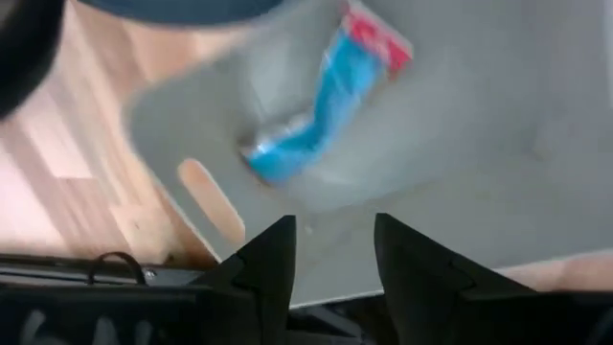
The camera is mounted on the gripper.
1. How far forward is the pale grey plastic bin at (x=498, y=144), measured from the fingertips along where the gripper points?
3.3 in
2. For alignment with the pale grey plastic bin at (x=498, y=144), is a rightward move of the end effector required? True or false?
true
